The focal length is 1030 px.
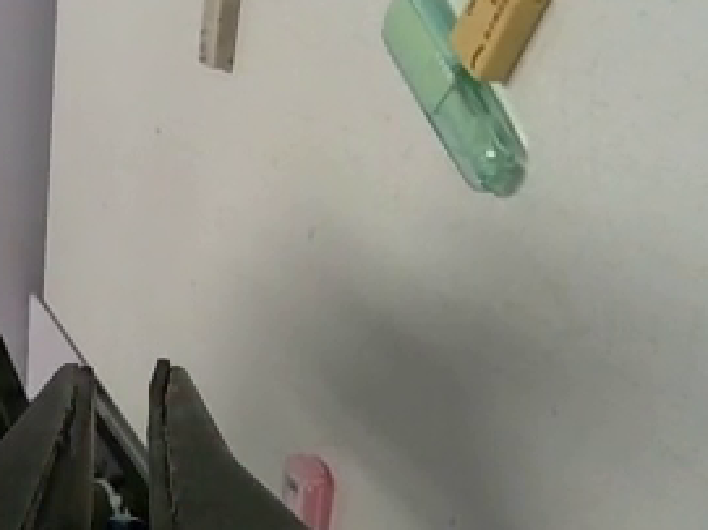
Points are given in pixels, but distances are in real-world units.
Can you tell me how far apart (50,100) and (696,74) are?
0.69 metres

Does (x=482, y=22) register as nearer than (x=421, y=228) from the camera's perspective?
Yes

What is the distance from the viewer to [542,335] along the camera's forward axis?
1.107 feet

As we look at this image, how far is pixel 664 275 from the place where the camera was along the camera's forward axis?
296mm

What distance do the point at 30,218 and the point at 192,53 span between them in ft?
1.26

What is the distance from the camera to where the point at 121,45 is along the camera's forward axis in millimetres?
675

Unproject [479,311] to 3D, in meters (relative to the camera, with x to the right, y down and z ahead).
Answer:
(0.041, 0.016, 0.363)

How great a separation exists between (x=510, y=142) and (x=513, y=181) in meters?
0.01

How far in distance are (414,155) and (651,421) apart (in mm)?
138

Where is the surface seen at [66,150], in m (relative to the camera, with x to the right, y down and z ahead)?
(-0.231, -0.093, 0.800)

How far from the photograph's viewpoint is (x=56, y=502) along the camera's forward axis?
90mm

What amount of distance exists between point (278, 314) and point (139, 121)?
0.22m

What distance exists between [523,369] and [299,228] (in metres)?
0.16

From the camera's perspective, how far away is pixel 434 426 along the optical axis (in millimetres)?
388

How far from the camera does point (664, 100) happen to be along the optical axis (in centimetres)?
29.4

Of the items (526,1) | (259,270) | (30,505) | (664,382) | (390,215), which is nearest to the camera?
(30,505)

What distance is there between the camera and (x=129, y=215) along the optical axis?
0.67 meters

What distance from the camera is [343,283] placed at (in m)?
0.44

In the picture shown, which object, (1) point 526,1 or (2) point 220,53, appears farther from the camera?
(2) point 220,53

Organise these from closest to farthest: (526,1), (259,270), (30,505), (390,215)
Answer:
(30,505) → (526,1) → (390,215) → (259,270)

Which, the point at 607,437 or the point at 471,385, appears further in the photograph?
the point at 471,385

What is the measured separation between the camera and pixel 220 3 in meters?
0.51

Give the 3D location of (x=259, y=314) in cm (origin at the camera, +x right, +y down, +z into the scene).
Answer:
(-4.8, 2.5, 51.0)
